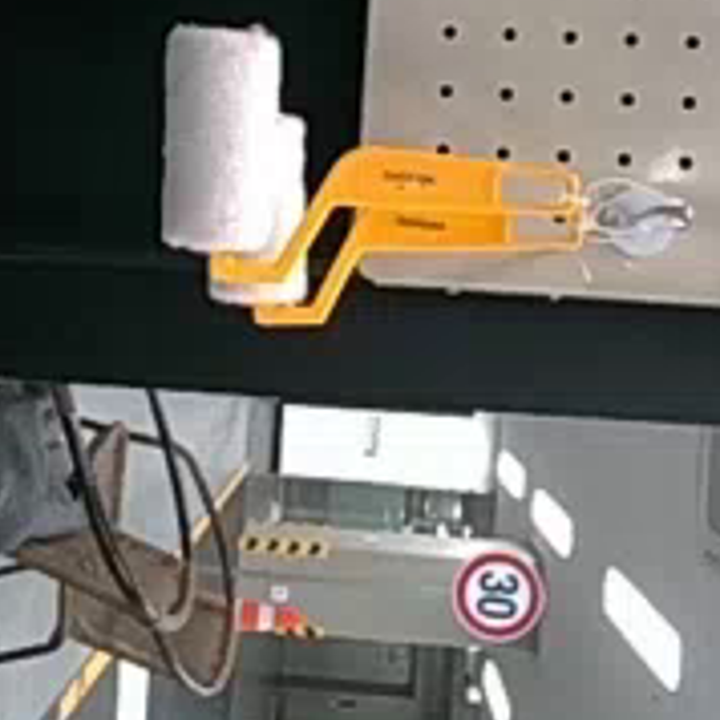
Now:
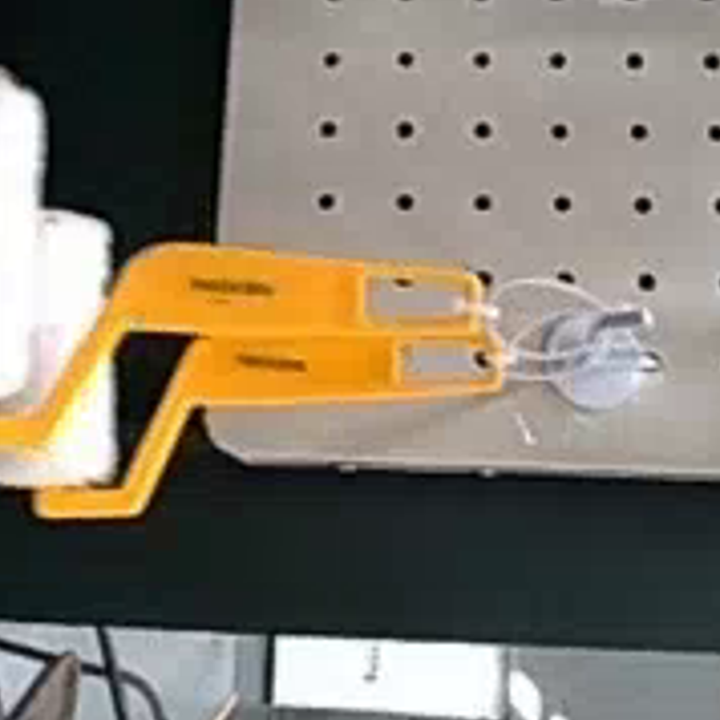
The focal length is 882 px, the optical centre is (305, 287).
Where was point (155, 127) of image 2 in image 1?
[297, 13]
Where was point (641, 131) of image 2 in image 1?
[694, 41]
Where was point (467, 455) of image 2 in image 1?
[541, 285]
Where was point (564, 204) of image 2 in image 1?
[629, 100]
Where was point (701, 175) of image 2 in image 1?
out of view
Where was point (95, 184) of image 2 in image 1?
hidden
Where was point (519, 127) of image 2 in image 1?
[600, 35]
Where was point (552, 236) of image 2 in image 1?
[618, 126]
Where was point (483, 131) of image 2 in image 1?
[571, 37]
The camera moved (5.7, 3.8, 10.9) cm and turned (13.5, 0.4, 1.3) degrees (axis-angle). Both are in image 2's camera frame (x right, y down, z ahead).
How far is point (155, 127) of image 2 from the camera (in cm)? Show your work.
Same point in image 1: (297, 13)
Lens distortion: small
Without the rotation = (297, 13) rotated by (-13.5, -0.4, -1.3) degrees = (288, 229)
Parallax in x = 288 - 155 = 133 px
Pixels from centre = 288 - 305 = -17 px
Depth = (focal length · move right - pixels from centre · move ahead) / parallax = (882 · 5.7 - (-17) · 10.9) / 133 = (5027.4 - (-185.3)) / 133 = 5212.7 / 133 = 39.2 cm
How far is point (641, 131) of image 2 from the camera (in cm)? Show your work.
Same point in image 1: (694, 41)
Lens distortion: small
Without the rotation = (694, 41) rotated by (-13.5, -0.4, -1.3) degrees = (669, 247)
Parallax in y = 247 - 131 = 116 px
Pixels from centre = 247 - 287 = -40 px
Depth = (focal length · move down - pixels from centre · move ahead) / parallax = (882 · 3.8 - (-40) · 10.9) / 116 = (3351.6 - (-436)) / 116 = 3787.6 / 116 = 32.7 cm
